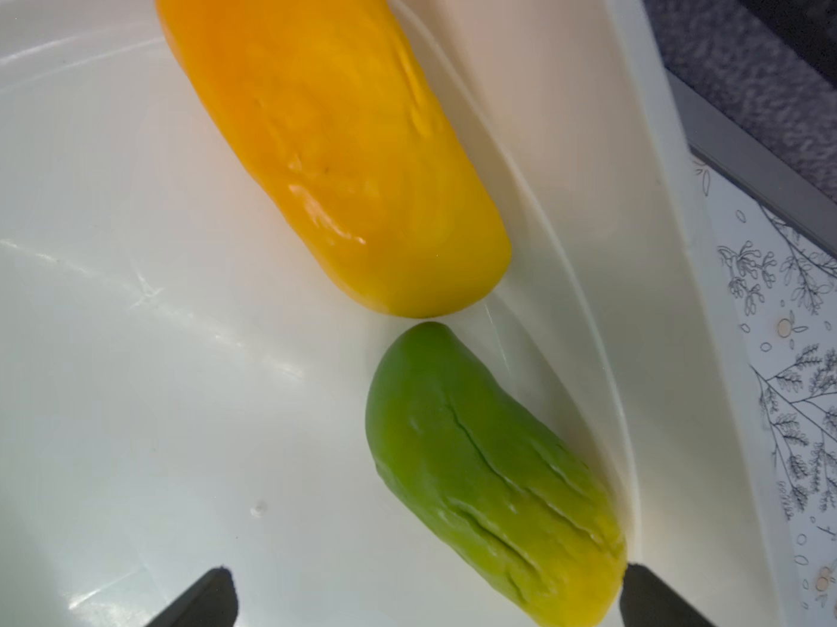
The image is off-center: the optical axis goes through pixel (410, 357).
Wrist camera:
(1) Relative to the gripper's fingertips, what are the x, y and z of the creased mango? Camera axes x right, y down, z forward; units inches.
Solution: (0.8, -0.6, 1.0)
